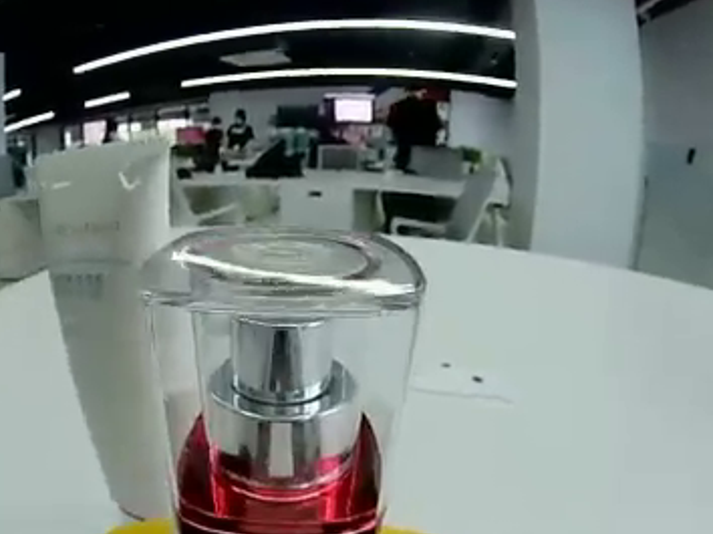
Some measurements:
How far away from the viewer does the pump bottle near x=276, y=430 sit? Roughly is fine.
Answer: approx. 6 cm
If I'm looking through this camera, how far away is the white tube near x=115, y=329? Roughly is fine.
Answer: approx. 12 cm
What's the straight distance from the white tube near x=115, y=329 over to point x=446, y=168? Roughly is fine.
Answer: approx. 344 cm
am i right that point x=554, y=283 is further from camera than point x=593, y=532
Answer: yes
Checking: how far is point x=446, y=168 from my camera right now? Roughly is fine.
Answer: approx. 336 cm
How much farther into the scene does point x=571, y=194 lie than point x=57, y=508? Roughly is fine.
Answer: approx. 221 cm
Estimate depth: point x=123, y=367. Roughly is fine.
Answer: approx. 12 cm
How far from the camera would you say point x=27, y=343 is? Roughly is fine.
Answer: approx. 36 cm
